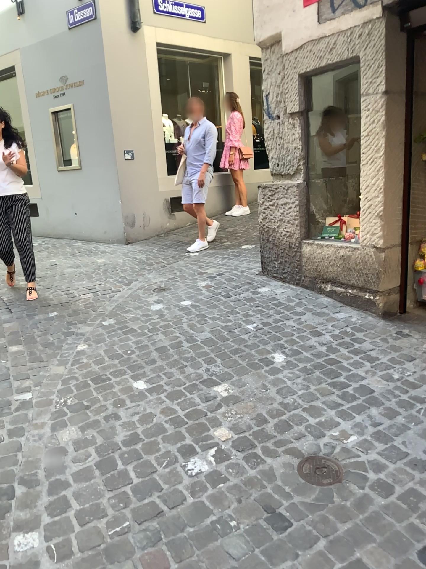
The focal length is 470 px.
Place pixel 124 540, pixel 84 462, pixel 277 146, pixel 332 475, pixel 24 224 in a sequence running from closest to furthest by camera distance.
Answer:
pixel 124 540
pixel 332 475
pixel 84 462
pixel 277 146
pixel 24 224

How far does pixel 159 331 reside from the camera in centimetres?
334

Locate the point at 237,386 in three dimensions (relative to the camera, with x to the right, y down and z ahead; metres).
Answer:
(0.13, 0.56, 2.56)

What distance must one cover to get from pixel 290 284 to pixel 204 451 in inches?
87.8

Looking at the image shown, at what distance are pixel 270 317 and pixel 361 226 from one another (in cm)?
90

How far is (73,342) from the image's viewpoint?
128 inches

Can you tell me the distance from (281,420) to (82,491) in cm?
94

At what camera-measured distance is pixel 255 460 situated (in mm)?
1991

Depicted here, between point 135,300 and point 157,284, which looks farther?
point 157,284

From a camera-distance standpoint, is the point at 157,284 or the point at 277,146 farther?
the point at 157,284

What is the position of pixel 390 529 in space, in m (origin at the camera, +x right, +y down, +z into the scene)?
(0.60, 0.84, 1.61)

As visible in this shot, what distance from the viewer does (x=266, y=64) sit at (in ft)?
12.4

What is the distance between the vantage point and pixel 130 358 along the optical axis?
2961mm

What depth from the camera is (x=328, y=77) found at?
143 inches

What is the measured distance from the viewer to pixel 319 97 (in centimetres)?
374

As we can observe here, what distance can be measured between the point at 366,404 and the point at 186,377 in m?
0.97

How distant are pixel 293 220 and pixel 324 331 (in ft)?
3.72

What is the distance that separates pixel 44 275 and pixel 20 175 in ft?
3.84

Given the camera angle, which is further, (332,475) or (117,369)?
(117,369)

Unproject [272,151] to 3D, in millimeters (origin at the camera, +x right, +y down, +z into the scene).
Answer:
(500, -1112, 3998)

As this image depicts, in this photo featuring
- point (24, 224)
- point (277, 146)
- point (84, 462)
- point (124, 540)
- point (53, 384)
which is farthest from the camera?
point (24, 224)

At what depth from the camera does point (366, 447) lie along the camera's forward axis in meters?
2.03

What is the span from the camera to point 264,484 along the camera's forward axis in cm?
185
